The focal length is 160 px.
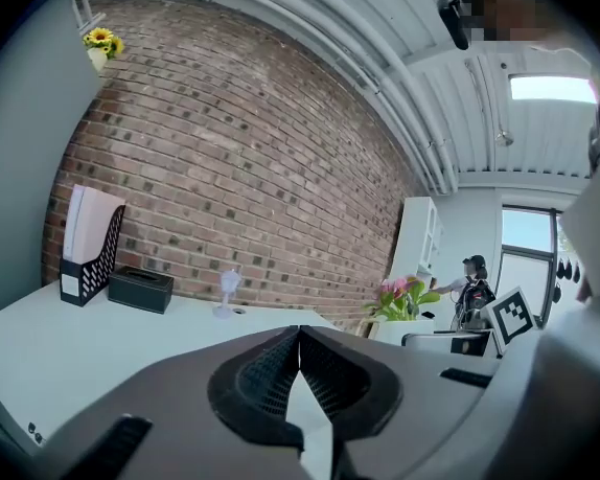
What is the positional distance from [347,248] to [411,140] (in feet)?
4.764

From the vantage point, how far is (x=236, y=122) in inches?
24.52

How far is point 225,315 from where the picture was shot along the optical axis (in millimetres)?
535

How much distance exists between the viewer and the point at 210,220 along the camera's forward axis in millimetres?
618

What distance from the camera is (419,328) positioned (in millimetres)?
172

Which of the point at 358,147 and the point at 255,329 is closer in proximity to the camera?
the point at 255,329

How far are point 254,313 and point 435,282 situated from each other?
211.0 cm

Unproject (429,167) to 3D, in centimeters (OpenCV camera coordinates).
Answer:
(171.6, -97.2, 166.4)

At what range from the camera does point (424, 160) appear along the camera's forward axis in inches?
62.47

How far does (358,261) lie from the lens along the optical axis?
117.7 cm

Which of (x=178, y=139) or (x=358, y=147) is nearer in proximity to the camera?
(x=178, y=139)

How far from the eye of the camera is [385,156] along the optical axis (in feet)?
4.267

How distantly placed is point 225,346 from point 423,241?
63.30 inches

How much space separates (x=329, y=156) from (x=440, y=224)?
1698mm

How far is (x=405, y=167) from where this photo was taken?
1.564m

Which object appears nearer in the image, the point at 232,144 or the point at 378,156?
the point at 232,144

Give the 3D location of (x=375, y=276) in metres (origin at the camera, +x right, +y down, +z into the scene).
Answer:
(0.698, 0.334, 1.348)
